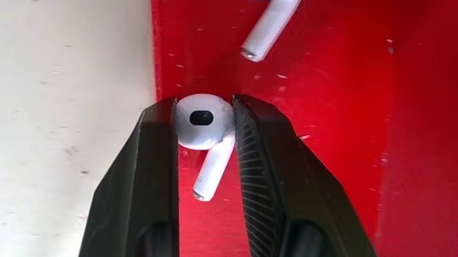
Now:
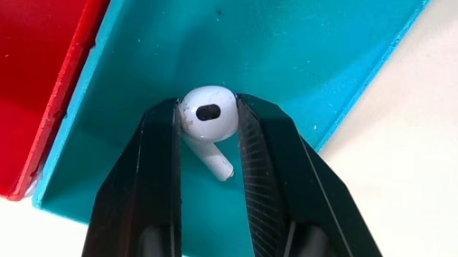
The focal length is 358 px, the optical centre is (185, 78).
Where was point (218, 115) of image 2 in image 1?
moved
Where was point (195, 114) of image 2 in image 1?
moved
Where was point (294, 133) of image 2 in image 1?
on the gripper
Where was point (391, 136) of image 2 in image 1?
out of view
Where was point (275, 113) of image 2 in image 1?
on the gripper
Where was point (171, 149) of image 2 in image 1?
on the gripper
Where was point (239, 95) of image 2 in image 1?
on the gripper
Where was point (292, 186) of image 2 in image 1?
on the gripper
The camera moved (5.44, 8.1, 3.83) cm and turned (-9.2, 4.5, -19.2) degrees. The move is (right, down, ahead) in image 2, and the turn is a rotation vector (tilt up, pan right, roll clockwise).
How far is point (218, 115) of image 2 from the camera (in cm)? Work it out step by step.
In image 1: it moved, so can't triangulate
Depth by eye ≈ 9.3 cm
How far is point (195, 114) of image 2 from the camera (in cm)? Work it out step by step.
In image 1: it moved, so can't triangulate
Depth by eye ≈ 9.2 cm
